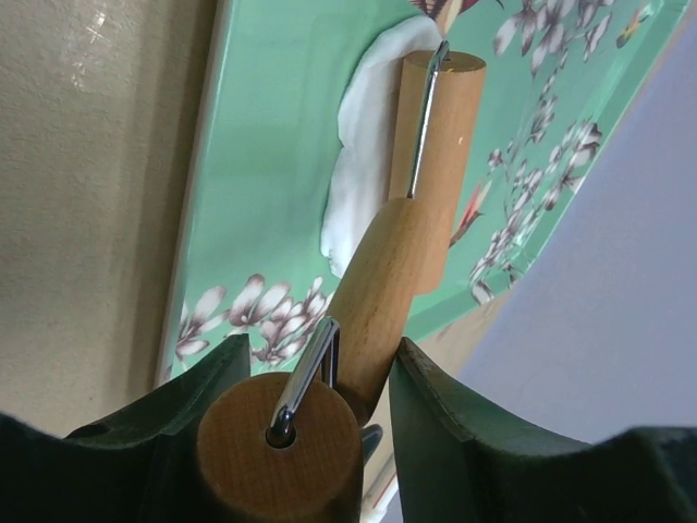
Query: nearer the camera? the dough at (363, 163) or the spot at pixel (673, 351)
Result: dough at (363, 163)
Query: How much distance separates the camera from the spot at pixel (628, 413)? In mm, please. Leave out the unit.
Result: 577
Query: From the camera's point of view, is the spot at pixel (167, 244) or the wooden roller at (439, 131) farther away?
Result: wooden roller at (439, 131)
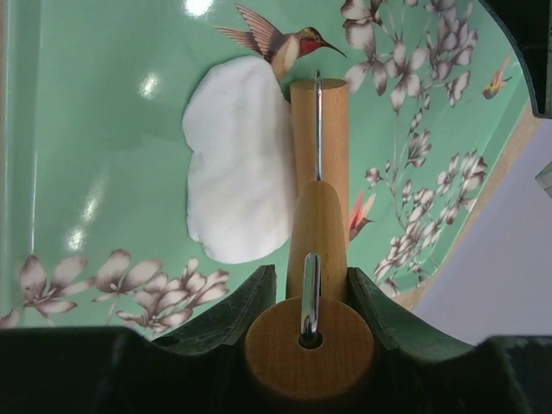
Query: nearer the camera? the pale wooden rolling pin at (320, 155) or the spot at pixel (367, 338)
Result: spot at pixel (367, 338)
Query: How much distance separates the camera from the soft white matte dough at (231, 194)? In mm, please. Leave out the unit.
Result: 221
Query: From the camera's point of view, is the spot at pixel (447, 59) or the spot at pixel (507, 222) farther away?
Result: spot at pixel (507, 222)
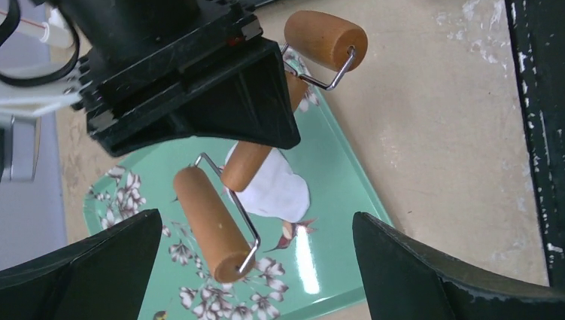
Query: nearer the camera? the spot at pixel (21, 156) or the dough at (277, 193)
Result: spot at pixel (21, 156)
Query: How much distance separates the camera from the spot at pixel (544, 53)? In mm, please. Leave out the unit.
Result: 289
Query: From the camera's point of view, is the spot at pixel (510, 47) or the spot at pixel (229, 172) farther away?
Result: spot at pixel (510, 47)
